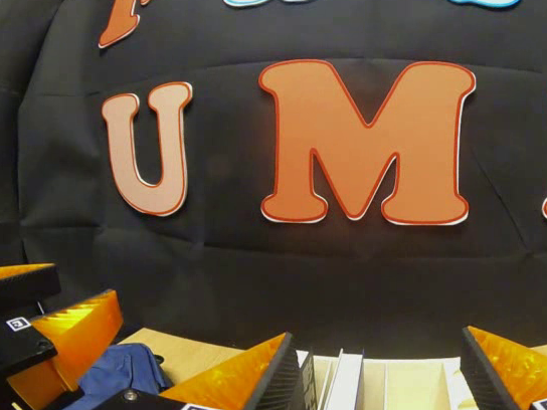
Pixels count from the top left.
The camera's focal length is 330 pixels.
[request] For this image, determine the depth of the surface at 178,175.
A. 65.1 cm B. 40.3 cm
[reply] A. 65.1 cm
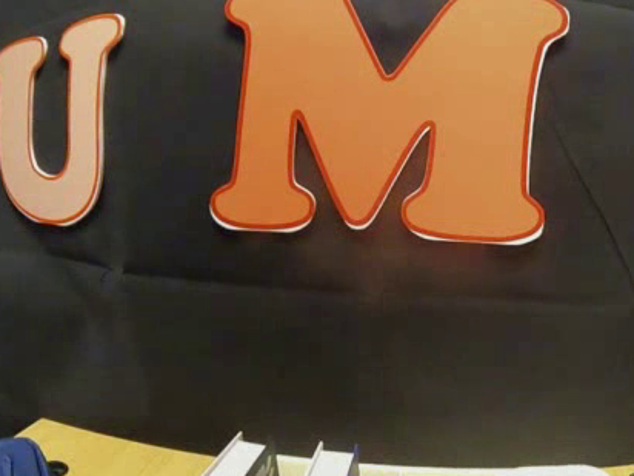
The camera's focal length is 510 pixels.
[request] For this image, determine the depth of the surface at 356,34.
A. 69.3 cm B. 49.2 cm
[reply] B. 49.2 cm
